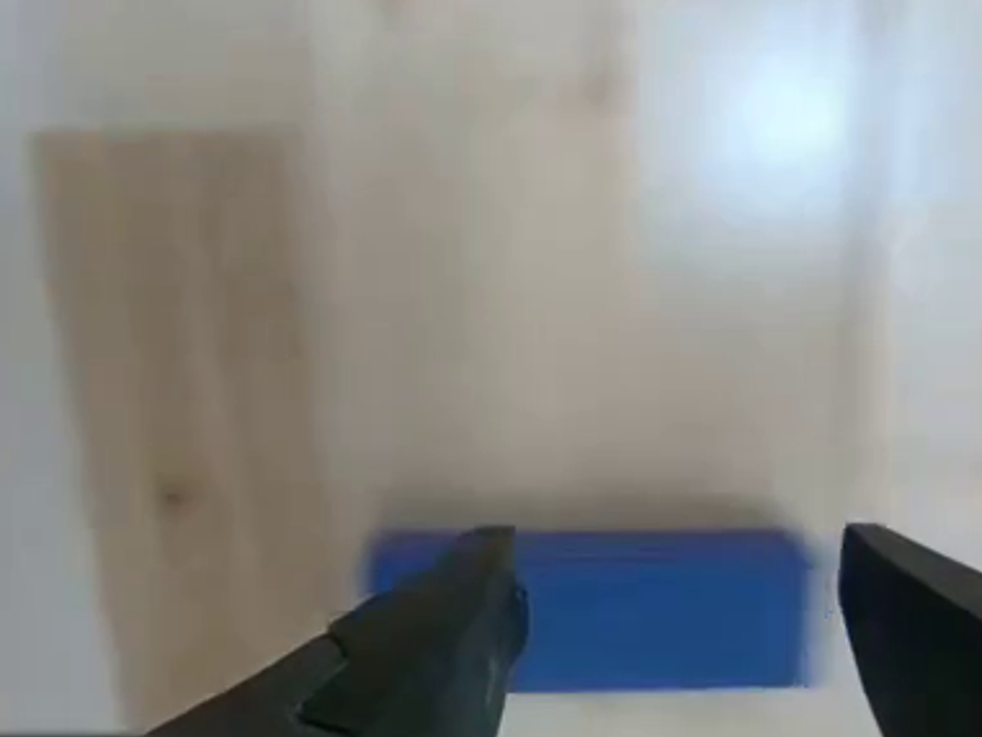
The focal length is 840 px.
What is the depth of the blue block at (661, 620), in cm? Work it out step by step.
True size: about 2.7 cm
Edges: (661, 532), (661, 689)
Size in the image = 689 - 532 = 157 px
Depth = focal length * true size / size in the image = 840 * 2.7 / 157 = 14.4 cm
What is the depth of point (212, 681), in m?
0.150
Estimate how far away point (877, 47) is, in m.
0.133
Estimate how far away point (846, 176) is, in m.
0.138
